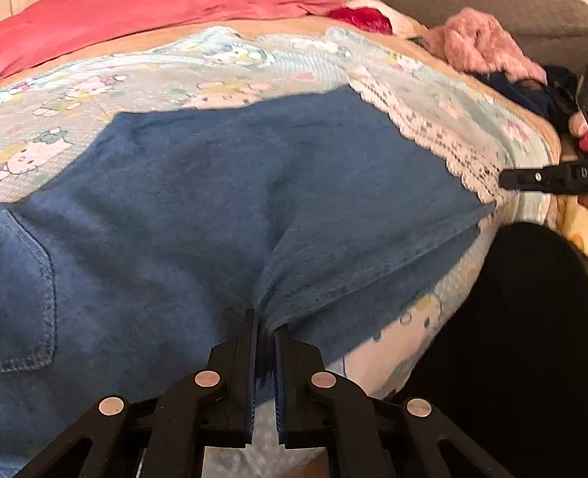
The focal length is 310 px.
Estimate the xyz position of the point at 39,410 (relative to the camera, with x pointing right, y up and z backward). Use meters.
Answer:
(-0.102, -0.071, -0.077)

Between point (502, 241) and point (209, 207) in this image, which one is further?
point (502, 241)

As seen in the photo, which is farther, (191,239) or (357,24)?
(357,24)

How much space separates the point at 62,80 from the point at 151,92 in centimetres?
19.5

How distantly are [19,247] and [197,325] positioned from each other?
0.371 ft

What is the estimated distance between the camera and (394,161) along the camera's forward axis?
0.746 ft

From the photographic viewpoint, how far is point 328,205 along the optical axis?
0.603 feet

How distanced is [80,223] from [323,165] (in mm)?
159

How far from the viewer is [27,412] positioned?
7.4 centimetres

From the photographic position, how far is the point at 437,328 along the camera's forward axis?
19.4cm

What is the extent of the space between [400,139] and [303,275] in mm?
174

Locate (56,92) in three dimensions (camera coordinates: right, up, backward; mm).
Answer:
(-320, 209, -293)

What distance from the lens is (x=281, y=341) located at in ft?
0.323

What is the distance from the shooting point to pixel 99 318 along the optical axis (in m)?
0.113

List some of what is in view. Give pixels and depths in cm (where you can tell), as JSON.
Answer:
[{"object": "rumpled pink blanket", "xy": [139, 4], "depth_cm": 53.2}, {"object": "white lace hem", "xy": [436, 140]}]

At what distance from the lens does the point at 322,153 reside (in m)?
0.218

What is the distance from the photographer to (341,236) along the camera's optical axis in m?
0.166

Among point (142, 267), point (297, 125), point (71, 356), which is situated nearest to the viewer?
point (71, 356)
